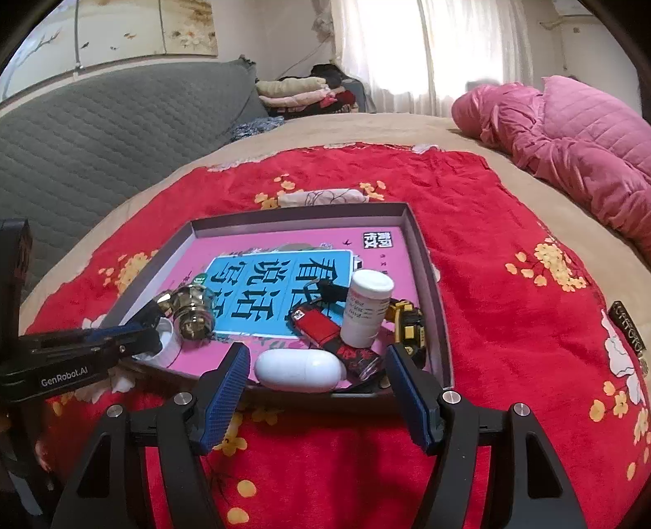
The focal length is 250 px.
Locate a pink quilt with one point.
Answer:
(572, 137)

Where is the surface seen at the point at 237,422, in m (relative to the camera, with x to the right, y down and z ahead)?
(-0.060, 0.107, 0.142)

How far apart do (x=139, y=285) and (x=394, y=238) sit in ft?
0.988

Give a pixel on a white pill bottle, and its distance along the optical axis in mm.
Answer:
[365,310], 150 mm

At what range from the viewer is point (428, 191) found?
0.384 meters

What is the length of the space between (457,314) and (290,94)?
6.287 feet

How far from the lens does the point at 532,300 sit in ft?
0.594

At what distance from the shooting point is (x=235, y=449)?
127 millimetres

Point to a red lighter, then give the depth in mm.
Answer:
[316, 325], 181 mm

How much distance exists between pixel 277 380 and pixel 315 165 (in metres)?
0.475

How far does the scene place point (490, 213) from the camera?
0.316 m

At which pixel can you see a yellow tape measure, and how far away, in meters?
[406,323], 0.134 meters

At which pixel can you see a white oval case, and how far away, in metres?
(299, 371), 0.108 metres

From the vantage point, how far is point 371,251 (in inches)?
10.44

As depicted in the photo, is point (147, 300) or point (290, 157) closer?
point (147, 300)

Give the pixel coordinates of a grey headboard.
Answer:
(97, 134)

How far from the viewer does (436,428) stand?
6.2 cm

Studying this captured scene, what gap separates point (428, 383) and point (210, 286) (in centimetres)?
23.5

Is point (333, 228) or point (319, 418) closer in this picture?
point (319, 418)

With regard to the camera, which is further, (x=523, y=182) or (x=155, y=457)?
(x=523, y=182)

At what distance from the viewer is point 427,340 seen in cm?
16.7

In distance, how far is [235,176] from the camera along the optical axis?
22.12 inches

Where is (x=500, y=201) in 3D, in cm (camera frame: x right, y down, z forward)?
(29.3, -11.0, 34.4)
